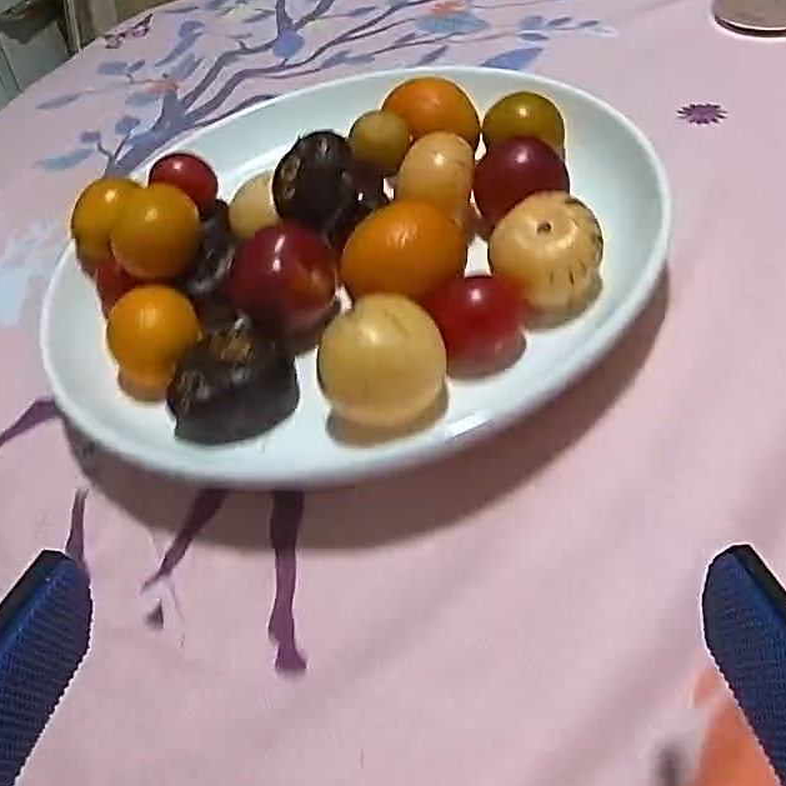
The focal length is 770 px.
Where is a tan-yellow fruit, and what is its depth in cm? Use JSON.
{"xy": [384, 360], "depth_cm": 22.7}
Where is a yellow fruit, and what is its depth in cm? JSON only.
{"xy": [99, 203], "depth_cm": 31.2}
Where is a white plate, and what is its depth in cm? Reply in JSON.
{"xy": [614, 168], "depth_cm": 30.3}
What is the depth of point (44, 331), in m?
0.28
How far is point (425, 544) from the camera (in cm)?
22.1
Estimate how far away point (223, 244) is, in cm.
30.3
